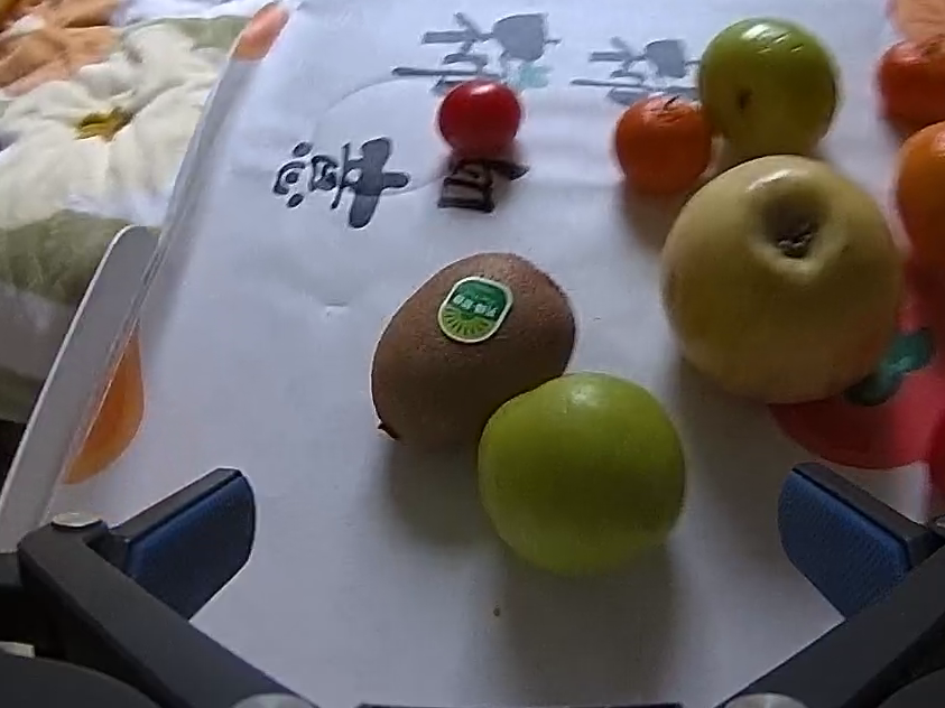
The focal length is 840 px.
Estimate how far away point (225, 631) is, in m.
0.213
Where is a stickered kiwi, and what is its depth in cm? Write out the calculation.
Pixel: (473, 351)
Endpoints: (379, 421), (552, 279)
Apparent size = √((552 − 379)² + (421 − 279)²) = 224 px
Physical size ≈ 6.4 cm
Depth = focal length × physical size ÷ apparent size = 840 × 6.4 ÷ 224 = 24.0 cm
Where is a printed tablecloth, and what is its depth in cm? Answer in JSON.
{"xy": [311, 407], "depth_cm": 25.9}
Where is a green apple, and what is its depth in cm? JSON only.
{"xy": [582, 471], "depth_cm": 19.4}
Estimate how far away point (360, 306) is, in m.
0.282
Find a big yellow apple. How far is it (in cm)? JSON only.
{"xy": [781, 278], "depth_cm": 20.9}
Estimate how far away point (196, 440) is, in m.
0.253
